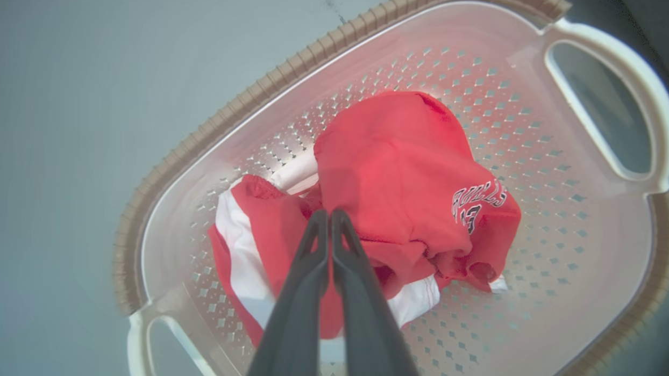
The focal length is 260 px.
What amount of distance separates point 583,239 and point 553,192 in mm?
36

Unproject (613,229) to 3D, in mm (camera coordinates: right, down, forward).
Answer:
(171, 26, 155)

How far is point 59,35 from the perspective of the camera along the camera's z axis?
0.28 m

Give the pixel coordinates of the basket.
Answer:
(233,107)

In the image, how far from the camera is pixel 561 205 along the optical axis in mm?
184

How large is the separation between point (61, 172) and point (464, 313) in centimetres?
43.0

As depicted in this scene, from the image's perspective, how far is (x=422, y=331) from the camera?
0.24 m

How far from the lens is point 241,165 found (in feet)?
0.57

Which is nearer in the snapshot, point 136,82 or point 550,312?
point 550,312

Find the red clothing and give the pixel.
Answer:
(400, 171)

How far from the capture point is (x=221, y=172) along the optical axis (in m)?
0.16

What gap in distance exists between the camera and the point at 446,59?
17.2cm

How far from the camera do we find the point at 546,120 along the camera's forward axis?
0.16 meters

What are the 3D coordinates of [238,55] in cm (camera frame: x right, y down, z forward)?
(-10.5, -14.5, 28.1)

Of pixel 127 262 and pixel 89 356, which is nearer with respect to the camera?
pixel 127 262

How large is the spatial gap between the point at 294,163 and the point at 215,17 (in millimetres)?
199

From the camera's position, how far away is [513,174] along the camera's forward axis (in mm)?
211

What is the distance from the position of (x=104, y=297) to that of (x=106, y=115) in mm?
198

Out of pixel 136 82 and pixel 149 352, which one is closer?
pixel 149 352
